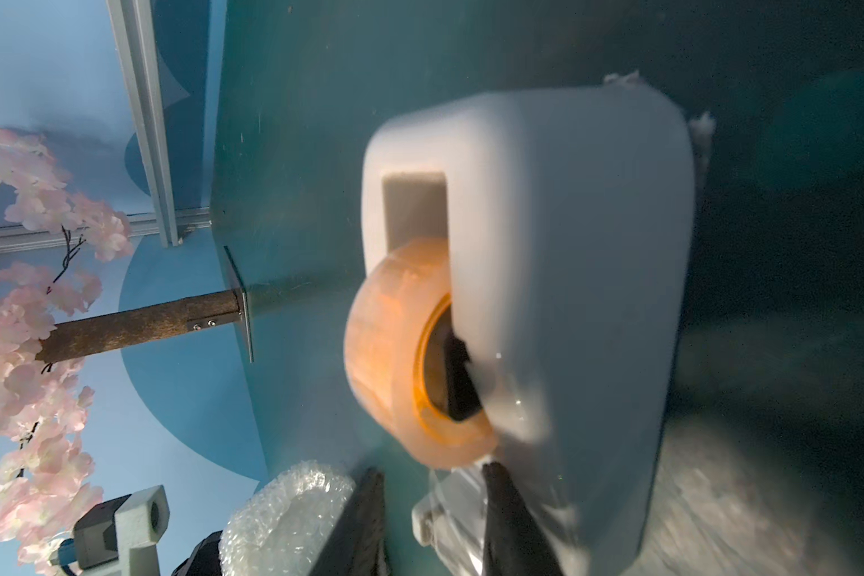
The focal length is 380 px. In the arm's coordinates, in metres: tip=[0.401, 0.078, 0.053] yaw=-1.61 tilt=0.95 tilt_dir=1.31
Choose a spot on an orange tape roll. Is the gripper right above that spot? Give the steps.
Orange tape roll: pixel (400, 314)
Spot straight below the gripper: (461, 483)
Error right in the image ≈ 0.007 m, after correcting for the viewing angle (in raw pixels, the point is left of the landing spot)
Error up in the image ≈ 0.051 m
Image right, in the arm's axes = (cos(yaw), sin(yaw)) = (cos(-1.61), sin(-1.61)) = (-0.039, -0.999)
Image up, in the arm's axes = (-sin(yaw), cos(yaw)) = (0.999, -0.039)
Move = error right × image right + error up × image up = 0.007 × (-0.039, -0.999) + 0.051 × (0.999, -0.039) = (0.051, -0.009) m
New position = tip + move = (0.401, 0.078) + (0.051, -0.009) = (0.452, 0.069) m
Distance to move = √(0.051² + (-0.009)²) = 0.052 m
Lined up (within 0.02 m)? 0.052 ≥ 0.02, so no
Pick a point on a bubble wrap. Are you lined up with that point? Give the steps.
Bubble wrap: pixel (276, 533)
Spot straight below the gripper: (461, 483)
Error right in the image ≈ -0.148 m
Error up in the image ≈ -0.133 m
Image right, in the arm's axes = (cos(yaw), sin(yaw)) = (cos(-1.61), sin(-1.61)) = (-0.039, -0.999)
Image up, in the arm's axes = (-sin(yaw), cos(yaw)) = (0.999, -0.039)
Move = error right × image right + error up × image up = -0.148 × (-0.039, -0.999) + (-0.133) × (0.999, -0.039) = (-0.127, 0.153) m
New position = tip + move = (0.401, 0.078) + (-0.127, 0.153) = (0.274, 0.231) m
Distance to move = √((-0.127)² + 0.153²) = 0.199 m
Lined up (within 0.02 m)? 0.199 ≥ 0.02, so no
